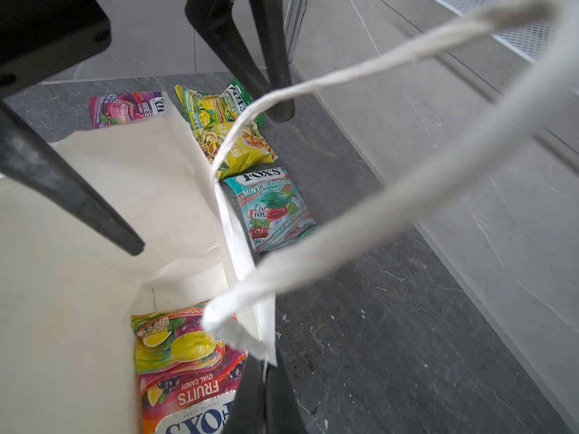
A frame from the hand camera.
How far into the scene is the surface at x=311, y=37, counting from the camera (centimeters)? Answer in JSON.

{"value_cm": 67.8}

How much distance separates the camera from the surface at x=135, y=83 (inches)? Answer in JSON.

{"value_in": 20.8}

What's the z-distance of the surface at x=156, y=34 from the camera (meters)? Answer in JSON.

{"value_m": 0.564}

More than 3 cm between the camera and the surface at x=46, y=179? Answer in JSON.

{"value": true}

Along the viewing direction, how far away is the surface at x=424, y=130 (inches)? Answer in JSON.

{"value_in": 19.5}

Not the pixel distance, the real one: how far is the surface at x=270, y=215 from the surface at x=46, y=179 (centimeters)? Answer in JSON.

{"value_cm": 34.5}

